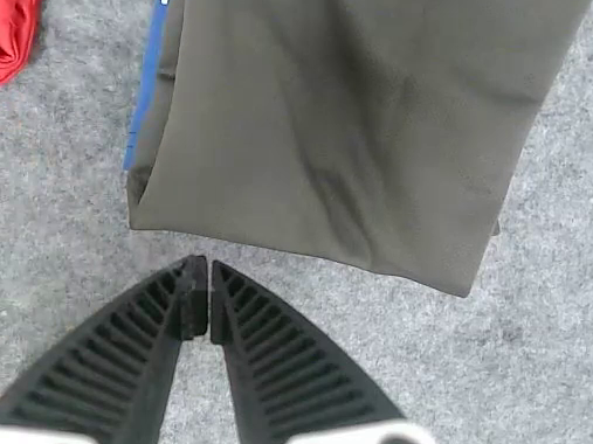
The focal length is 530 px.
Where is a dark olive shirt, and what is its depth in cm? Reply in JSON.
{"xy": [364, 82], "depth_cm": 20.8}
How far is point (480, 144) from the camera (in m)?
0.193
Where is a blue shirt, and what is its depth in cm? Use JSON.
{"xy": [150, 92], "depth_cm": 22.7}
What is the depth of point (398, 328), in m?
0.302
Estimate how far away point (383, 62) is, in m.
0.202
